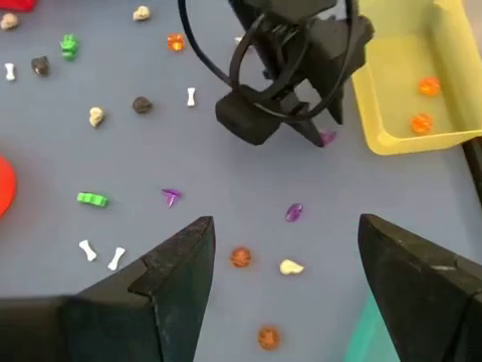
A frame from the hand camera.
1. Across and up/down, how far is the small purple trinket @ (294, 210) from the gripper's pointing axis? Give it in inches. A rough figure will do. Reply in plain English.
The sideways and vertical offset from the gripper's axis to the small purple trinket @ (294, 210) is 1 inch right and 4 inches down.
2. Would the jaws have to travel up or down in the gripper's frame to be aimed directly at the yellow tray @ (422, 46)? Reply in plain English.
In the gripper frame, pointing straight at the yellow tray @ (422, 46) requires the gripper to move up.
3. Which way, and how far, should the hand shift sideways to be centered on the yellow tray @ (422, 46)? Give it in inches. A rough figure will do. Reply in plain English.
I need to move sideways to line up with the yellow tray @ (422, 46), and the move is 8 inches right.
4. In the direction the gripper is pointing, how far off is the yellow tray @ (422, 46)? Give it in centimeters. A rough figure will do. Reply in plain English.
Measured along the approach axis, the fingertips are short of the yellow tray @ (422, 46) by 38 centimeters.
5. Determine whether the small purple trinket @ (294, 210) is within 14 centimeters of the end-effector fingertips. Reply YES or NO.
NO
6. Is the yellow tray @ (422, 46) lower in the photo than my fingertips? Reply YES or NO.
NO.
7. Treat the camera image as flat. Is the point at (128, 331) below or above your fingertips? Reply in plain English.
In the camera image, the point at (128, 331) is below the fingertips.
